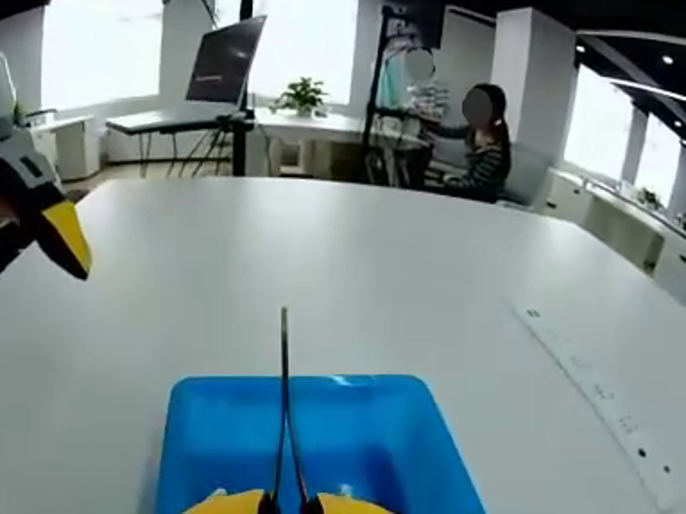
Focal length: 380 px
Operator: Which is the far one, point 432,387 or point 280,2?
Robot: point 280,2
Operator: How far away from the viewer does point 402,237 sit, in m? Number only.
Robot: 0.527
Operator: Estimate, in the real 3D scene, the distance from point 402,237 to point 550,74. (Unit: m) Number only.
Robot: 4.283
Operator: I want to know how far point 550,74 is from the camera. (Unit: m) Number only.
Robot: 3.462
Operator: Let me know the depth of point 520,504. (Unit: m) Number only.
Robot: 0.167
